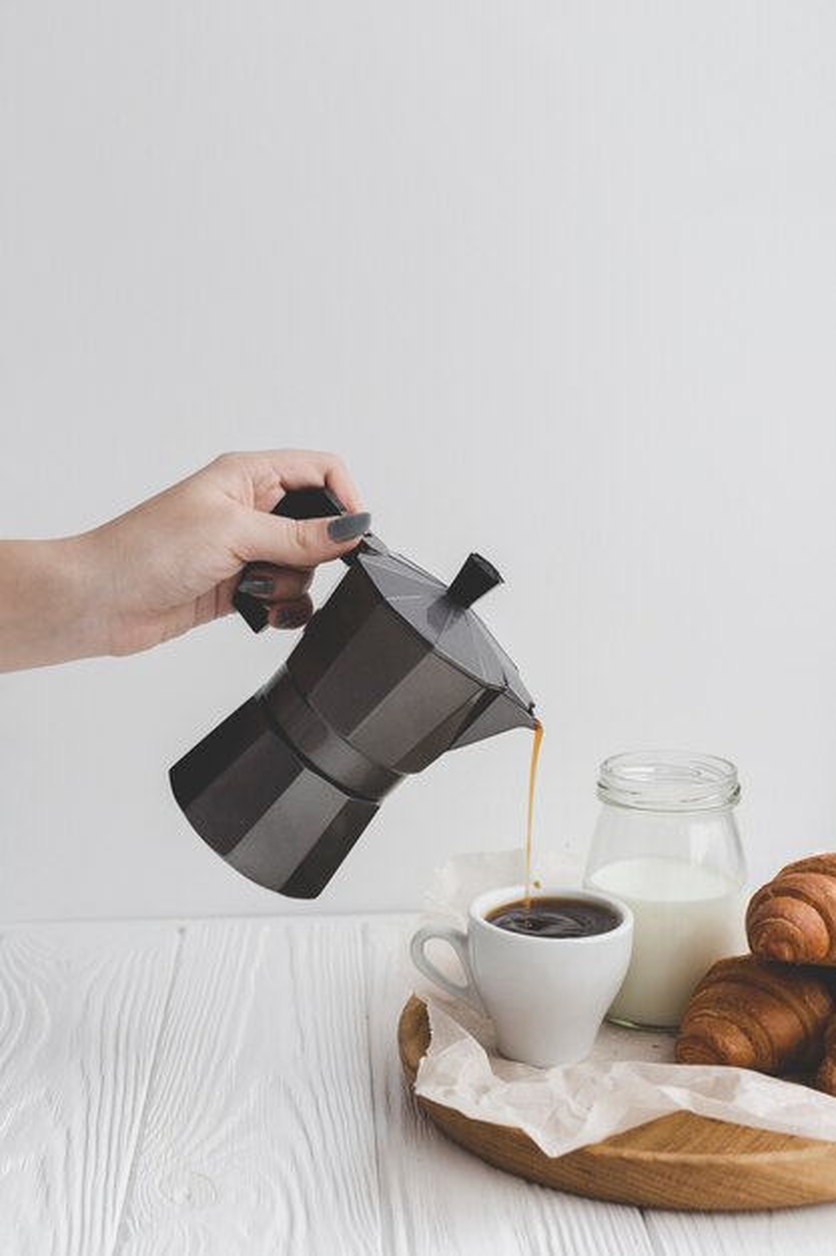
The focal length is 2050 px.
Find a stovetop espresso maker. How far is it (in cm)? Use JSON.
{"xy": [347, 715], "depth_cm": 76.6}
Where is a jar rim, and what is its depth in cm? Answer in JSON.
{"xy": [668, 781], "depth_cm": 89.6}
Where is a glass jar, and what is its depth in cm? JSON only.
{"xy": [670, 873], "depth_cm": 86.7}
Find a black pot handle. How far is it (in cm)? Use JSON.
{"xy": [297, 512], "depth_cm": 85.0}
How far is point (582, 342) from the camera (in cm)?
102.2
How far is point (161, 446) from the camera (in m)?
1.006
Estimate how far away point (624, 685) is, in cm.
105.2
